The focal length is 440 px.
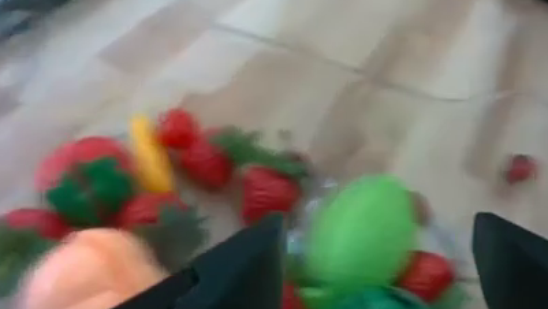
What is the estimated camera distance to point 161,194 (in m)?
0.234

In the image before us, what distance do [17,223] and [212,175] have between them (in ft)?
0.299

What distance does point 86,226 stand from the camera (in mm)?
224

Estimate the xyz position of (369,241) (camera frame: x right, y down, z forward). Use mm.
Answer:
(46, 42, 210)

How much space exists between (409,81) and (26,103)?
0.873ft

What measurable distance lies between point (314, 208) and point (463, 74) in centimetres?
19.1

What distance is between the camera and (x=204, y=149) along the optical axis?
0.831ft

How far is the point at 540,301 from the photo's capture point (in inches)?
2.78

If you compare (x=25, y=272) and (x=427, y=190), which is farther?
(x=427, y=190)

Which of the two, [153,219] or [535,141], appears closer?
[153,219]

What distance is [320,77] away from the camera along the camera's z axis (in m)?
0.339

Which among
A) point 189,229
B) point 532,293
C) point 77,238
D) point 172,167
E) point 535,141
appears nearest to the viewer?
point 532,293

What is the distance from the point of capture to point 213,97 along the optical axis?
1.036 ft

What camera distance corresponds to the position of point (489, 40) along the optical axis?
391 millimetres

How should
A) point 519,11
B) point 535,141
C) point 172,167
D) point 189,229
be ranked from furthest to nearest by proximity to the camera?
point 519,11, point 535,141, point 172,167, point 189,229

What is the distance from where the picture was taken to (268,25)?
0.369m

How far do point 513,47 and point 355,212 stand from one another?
11.18 inches

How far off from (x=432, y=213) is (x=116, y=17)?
274mm

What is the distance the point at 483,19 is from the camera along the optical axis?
0.410 metres

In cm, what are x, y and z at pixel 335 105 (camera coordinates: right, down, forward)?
(4.6, -3.6, 32.2)

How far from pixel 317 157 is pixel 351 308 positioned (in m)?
0.129

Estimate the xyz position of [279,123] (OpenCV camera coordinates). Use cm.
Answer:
(0.5, -2.1, 30.7)
